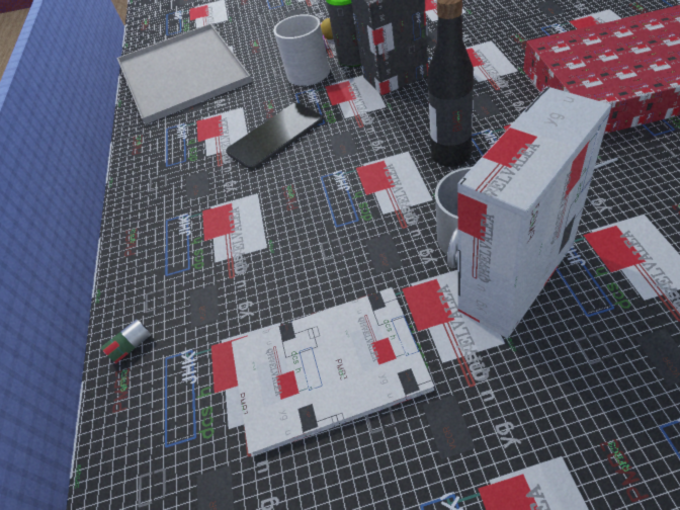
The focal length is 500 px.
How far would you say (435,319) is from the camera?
1.902ft

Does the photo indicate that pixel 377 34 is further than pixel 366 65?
No

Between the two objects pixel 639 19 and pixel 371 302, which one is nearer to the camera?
pixel 371 302

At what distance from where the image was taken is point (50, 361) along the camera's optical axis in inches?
29.13

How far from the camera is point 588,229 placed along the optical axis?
2.033ft

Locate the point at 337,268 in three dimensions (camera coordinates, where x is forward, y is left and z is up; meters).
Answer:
(0.653, 0.003, -0.018)

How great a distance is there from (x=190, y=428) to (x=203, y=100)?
2.081 feet

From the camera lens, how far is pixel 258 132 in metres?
0.857

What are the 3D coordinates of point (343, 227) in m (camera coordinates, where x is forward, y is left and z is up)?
(0.697, -0.006, 0.038)

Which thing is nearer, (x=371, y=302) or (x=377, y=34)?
(x=371, y=302)

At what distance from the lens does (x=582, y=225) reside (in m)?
0.625

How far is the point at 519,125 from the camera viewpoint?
457 millimetres

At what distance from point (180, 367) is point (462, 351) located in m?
0.326

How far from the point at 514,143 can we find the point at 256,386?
0.365m

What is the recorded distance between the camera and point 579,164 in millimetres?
456

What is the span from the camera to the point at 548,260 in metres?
0.537

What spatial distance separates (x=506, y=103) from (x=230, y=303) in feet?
1.754
